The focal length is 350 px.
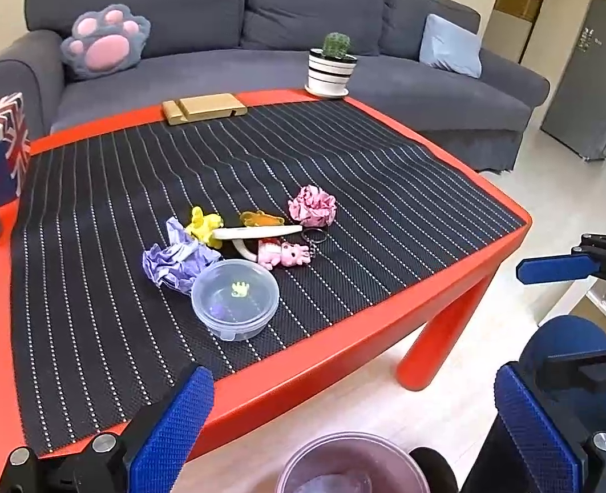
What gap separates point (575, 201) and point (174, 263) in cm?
228.8

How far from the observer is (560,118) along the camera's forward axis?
103.04 inches

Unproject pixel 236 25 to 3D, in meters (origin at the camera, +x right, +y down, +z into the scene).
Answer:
(-0.273, -0.813, 1.103)

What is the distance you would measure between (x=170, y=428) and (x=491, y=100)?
1601 millimetres

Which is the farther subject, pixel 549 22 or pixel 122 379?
pixel 549 22

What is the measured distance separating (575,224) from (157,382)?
1.966 m

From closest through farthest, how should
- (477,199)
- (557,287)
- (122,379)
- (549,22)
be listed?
(122,379)
(477,199)
(557,287)
(549,22)

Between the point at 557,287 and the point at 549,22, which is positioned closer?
the point at 557,287

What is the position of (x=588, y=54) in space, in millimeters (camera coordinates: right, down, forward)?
(2543, -1905, 2098)

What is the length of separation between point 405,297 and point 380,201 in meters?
0.142

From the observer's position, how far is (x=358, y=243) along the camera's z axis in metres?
0.329

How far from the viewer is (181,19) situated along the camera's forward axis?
95.2 centimetres

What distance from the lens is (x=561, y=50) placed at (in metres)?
2.305

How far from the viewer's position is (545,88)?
1.381 m

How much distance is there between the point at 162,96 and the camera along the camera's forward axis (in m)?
0.683

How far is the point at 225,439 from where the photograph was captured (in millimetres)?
203

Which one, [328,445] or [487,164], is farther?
[487,164]

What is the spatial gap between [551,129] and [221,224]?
3.688 m

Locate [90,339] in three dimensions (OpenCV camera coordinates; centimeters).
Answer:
(-15.6, 6.2, 21.4)

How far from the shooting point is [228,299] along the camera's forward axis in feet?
0.775

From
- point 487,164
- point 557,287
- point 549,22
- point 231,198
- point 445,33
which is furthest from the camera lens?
point 549,22

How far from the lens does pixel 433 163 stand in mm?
494

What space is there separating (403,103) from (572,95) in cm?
283.1
